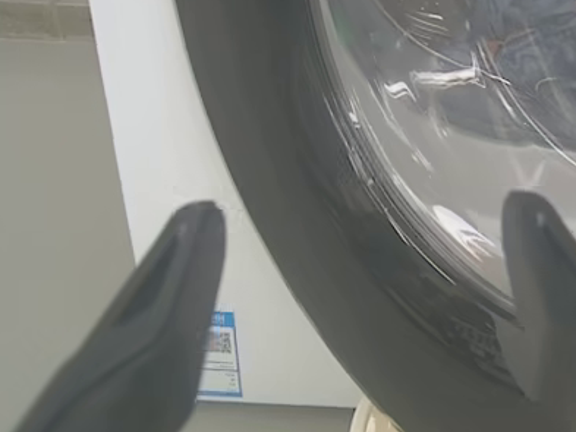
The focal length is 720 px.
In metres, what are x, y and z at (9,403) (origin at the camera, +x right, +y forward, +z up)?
(-0.236, 0.682, -0.157)

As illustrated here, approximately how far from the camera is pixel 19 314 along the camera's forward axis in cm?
77.4

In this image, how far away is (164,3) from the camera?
43.3 cm

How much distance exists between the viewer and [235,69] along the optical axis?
414 mm

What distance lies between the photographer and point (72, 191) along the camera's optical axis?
92.9 cm

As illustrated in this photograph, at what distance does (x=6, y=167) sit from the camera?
3.185ft

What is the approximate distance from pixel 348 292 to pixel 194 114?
15.8cm

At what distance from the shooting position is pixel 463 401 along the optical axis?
0.37 meters

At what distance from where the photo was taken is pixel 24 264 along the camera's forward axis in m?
0.83

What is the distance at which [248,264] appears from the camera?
54.3 centimetres

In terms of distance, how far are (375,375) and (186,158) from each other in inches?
7.64

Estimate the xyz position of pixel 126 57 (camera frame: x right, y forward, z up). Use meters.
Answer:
(-0.103, 0.460, 0.101)

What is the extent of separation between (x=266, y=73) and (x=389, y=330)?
159mm

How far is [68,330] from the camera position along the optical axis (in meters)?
0.75

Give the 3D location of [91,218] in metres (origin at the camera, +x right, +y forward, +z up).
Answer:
(-0.228, 0.886, -0.001)
